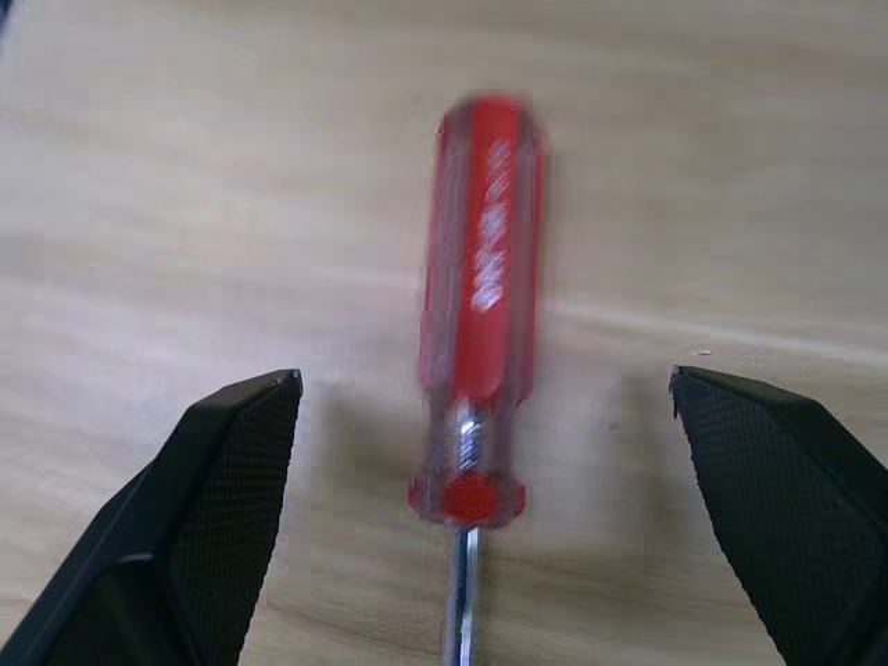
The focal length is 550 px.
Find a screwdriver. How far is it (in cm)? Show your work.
Location: (476, 329)
Edges: (421, 376), (531, 383)
Size in pixels = sqrt((531 - 421)**2 + (383 - 376)**2) = 110 px
Real size ~ 2.2 cm
Depth = focal length * real size / size in pixels = 550 * 2.2 / 110 = 11.0 cm
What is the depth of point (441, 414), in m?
0.10
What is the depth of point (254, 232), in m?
0.13
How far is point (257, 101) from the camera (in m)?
0.14
